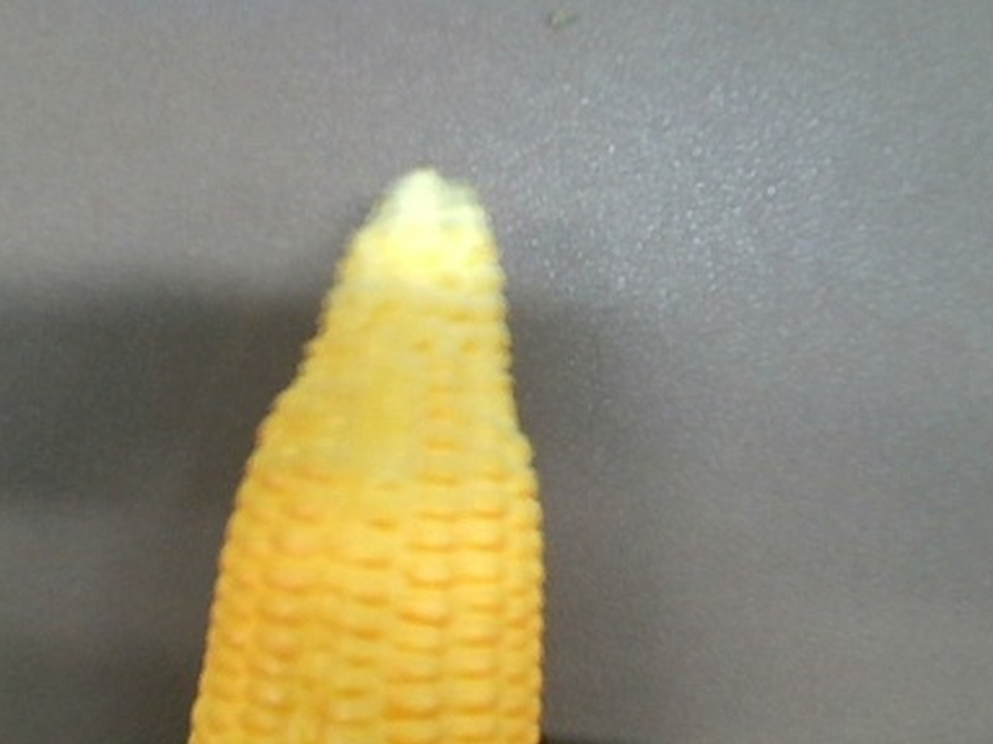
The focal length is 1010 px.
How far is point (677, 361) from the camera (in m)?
0.145
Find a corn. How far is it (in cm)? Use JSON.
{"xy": [364, 742], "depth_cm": 11.7}
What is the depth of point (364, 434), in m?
0.122
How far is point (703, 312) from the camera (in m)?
0.144
